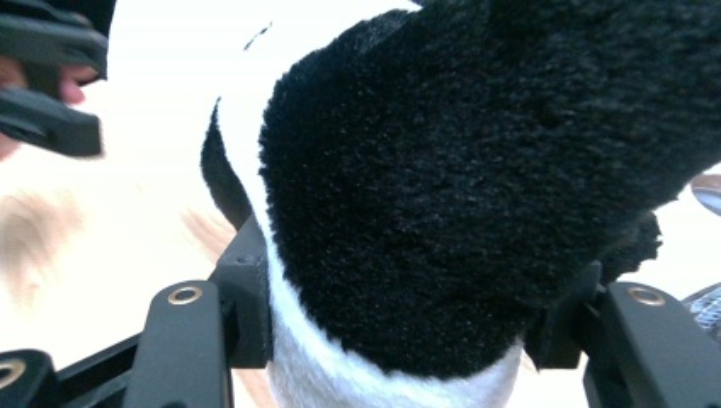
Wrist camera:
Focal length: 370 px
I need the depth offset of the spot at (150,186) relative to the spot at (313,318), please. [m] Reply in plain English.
The spot at (150,186) is 0.216 m farther back.

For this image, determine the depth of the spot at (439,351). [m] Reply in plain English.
Roughly 0.084 m from the viewpoint.

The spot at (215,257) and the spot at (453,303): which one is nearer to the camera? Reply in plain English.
The spot at (453,303), I think.

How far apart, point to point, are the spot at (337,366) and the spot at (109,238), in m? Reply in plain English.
Estimated: 0.254 m.

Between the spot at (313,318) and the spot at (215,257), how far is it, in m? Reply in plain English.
I'd say 0.185 m.

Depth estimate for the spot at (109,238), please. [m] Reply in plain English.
Estimated at 0.269 m.

